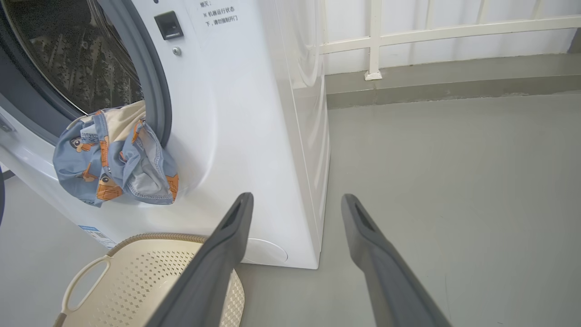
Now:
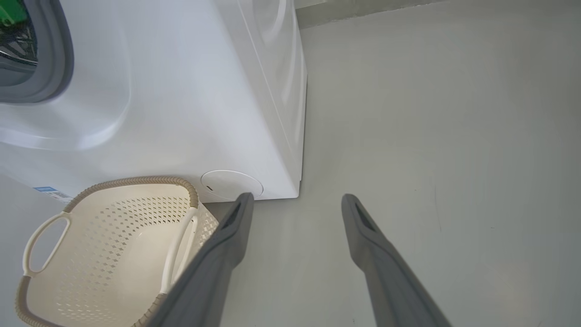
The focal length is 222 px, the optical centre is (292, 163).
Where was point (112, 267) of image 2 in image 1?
[133, 313]
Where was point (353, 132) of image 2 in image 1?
[370, 211]
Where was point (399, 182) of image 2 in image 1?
[411, 266]
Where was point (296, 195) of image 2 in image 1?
[315, 266]
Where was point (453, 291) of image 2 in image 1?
out of view
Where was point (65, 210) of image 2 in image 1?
[108, 253]
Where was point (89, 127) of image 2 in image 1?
hidden
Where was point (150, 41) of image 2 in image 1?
[235, 151]
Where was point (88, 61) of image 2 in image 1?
[178, 149]
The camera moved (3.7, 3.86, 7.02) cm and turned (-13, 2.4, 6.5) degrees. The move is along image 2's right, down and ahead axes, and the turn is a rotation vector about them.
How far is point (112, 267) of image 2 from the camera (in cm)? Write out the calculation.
In image 1: (133, 313)
Lens distortion: too large to triangulate
Estimated depth ≈ 43.1 cm
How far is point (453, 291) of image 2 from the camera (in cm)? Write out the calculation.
In image 1: out of view, so can't triangulate
Estimated depth ≈ 28.2 cm
